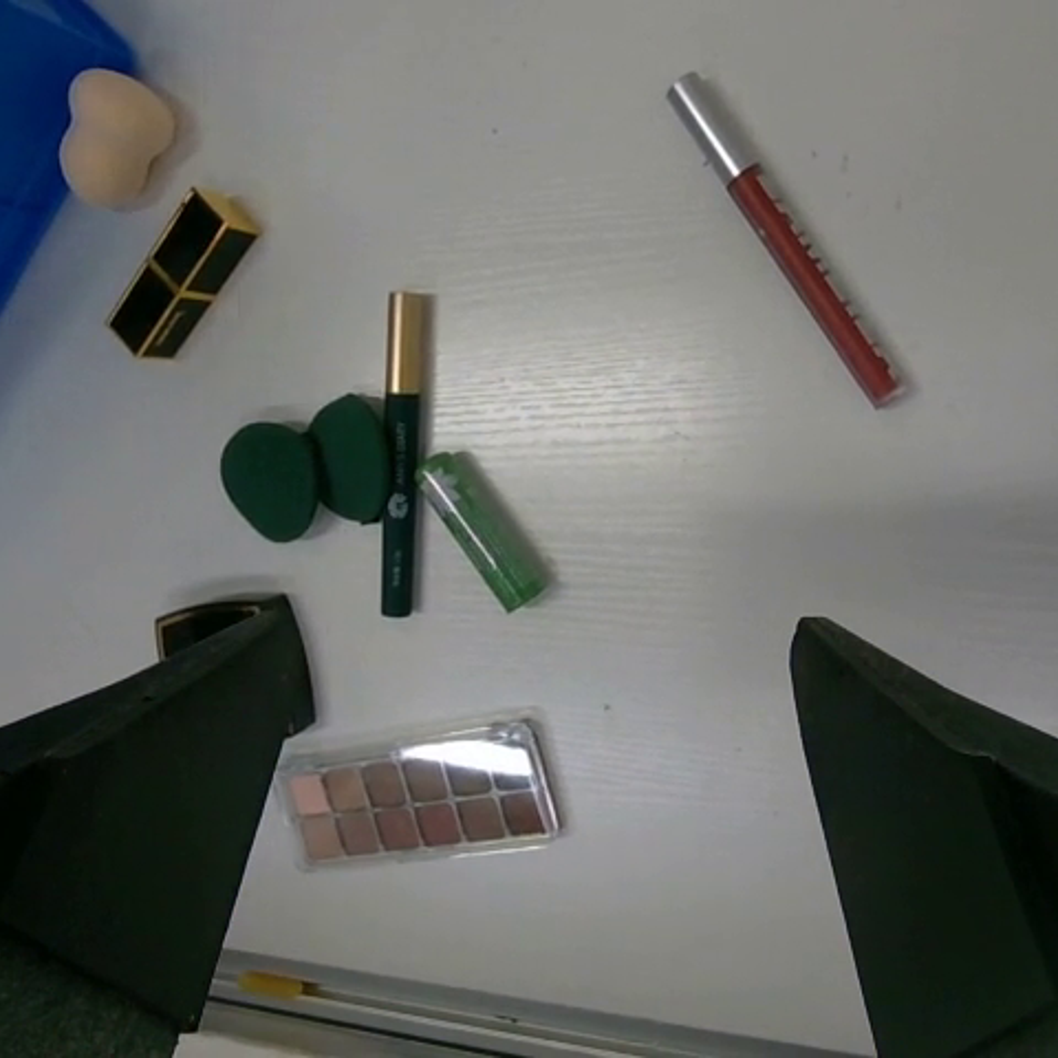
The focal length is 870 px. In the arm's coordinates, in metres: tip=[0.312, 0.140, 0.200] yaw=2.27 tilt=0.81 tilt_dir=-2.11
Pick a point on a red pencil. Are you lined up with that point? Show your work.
Red pencil: at (787, 239)
Spot straight below the gripper: (726, 521)
Error right in the picture ~ 0.021 m
Error up in the picture ~ 0.098 m
Picture right, in the arm's axes = (cos(yaw), sin(yaw)) = (cos(2.27), sin(2.27)) = (-0.644, 0.765)
Picture up, in the arm's axes = (-sin(yaw), cos(yaw)) = (-0.765, -0.644)
Move = error right * picture right + error up * picture up = 0.021 * (-0.644, 0.765) + 0.098 * (-0.765, -0.644) = (-0.088, -0.047) m
Target = tip + move = (0.312, 0.140) + (-0.088, -0.047) = (0.224, 0.093) m
Distance to move = sqrt((-0.088)**2 + (-0.047)**2) = 0.100 m
Lined up (within 0.02 m)? 0.100 >= 0.02, so no
